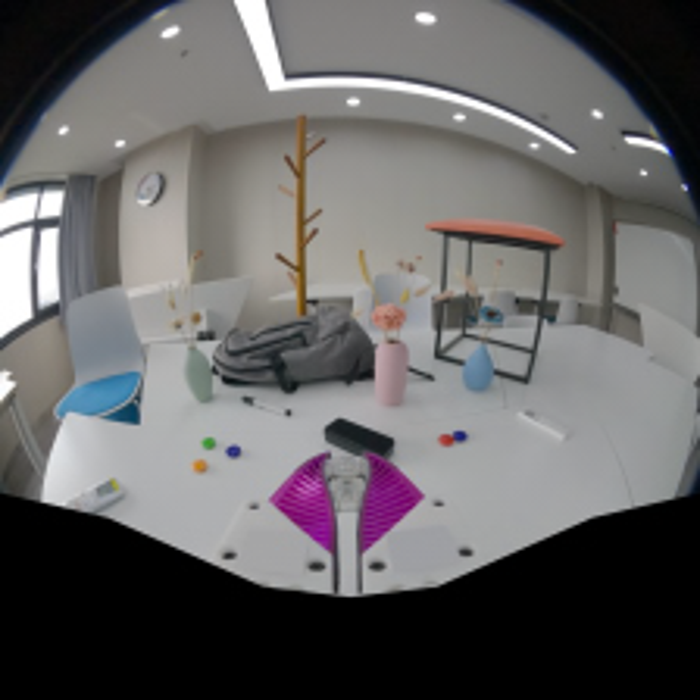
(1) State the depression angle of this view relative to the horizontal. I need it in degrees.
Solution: approx. 20 deg
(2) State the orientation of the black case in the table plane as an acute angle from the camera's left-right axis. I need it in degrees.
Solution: approx. 37 deg
